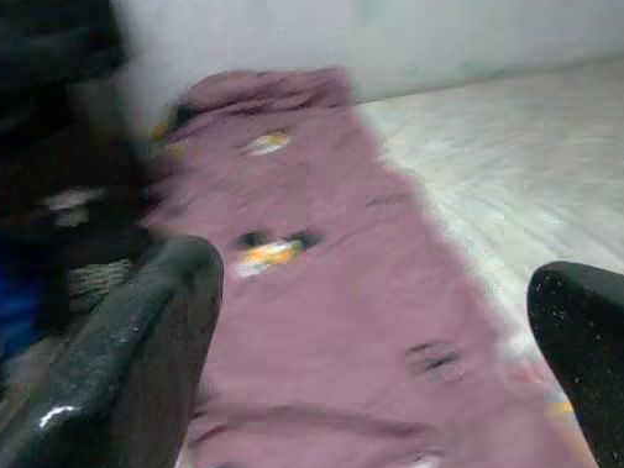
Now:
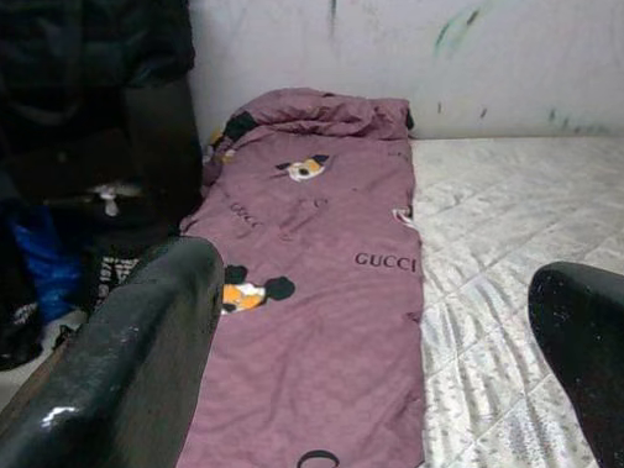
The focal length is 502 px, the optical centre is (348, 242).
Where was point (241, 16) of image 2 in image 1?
[164, 5]
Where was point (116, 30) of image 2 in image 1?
[61, 19]
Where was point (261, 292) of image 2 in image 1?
[288, 246]
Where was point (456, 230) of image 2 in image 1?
[434, 165]
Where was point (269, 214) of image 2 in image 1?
[258, 183]
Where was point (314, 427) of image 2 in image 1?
[405, 329]
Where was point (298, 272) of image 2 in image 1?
[315, 223]
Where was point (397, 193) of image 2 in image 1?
[365, 147]
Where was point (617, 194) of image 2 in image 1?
[550, 116]
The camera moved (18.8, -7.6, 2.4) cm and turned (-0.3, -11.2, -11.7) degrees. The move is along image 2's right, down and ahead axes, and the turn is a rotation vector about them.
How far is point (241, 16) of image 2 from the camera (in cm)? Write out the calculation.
Same point in image 1: (164, 5)
Lens distortion: small
Corrected for the turn = (164, 5) rotated by (0.3, 11.2, 11.7) degrees = (317, -10)
Shift in x = 317 - 241 = 76 px
Pixels from centre = 317 - 348 = -31 px
Depth = (focal length · move right - pixels from centre · move ahead) / shift = (502 · 18.8 - (-31) · 2.4) / 76 = (9437.6 - (-74.4)) / 76 = 9512 / 76 = 125.2 cm
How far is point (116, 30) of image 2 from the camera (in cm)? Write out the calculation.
Same point in image 1: (61, 19)
Lens distortion: small
Corrected for the turn = (61, 19) rotated by (0.3, 11.2, 11.7) degrees = (224, -7)
Shift in x = 224 - 116 = 108 px
Pixels from centre = 224 - 348 = -124 px
Depth = (focal length · move right - pixels from centre · move ahead) / shift = (502 · 18.8 - (-124) · 2.4) / 108 = (9437.6 - (-297.6)) / 108 = 9735.2 / 108 = 90.1 cm
